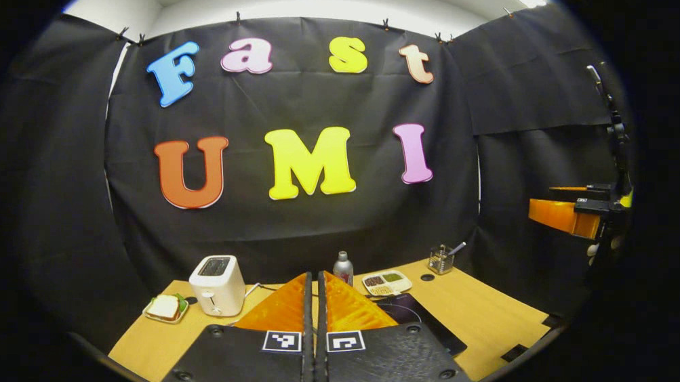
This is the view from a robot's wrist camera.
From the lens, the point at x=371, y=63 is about 29.6 in away.
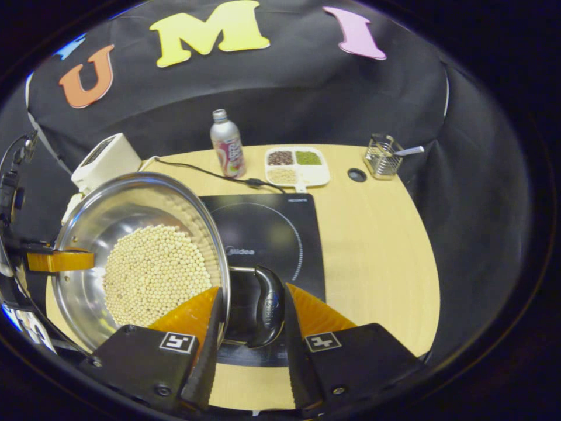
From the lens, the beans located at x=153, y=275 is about 7.0 in away.
